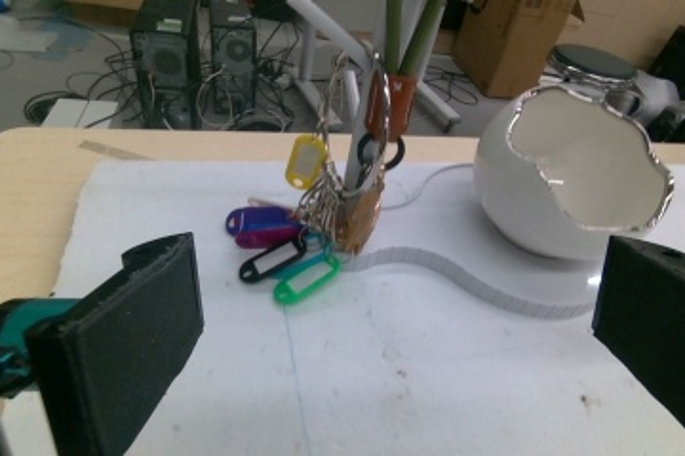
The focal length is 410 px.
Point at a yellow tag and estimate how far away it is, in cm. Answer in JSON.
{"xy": [305, 160], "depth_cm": 27.3}
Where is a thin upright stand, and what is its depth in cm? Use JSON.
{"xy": [354, 170], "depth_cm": 24.9}
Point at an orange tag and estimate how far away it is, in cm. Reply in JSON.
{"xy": [402, 101], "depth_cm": 21.2}
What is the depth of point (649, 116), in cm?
201.4
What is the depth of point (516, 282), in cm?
29.3
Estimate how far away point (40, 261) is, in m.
0.27
